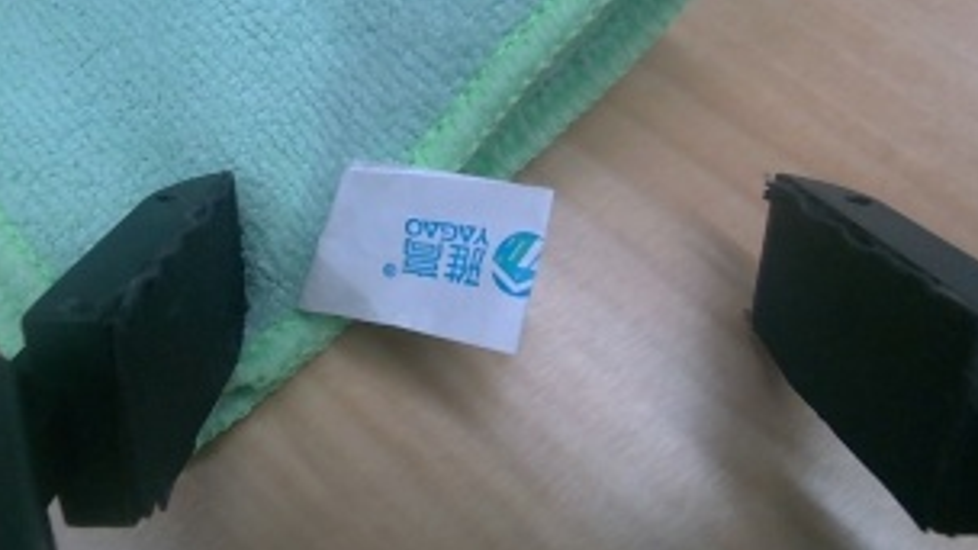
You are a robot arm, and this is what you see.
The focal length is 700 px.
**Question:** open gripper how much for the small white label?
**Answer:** 1.9 cm

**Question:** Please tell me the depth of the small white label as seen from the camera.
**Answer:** 8.3 cm

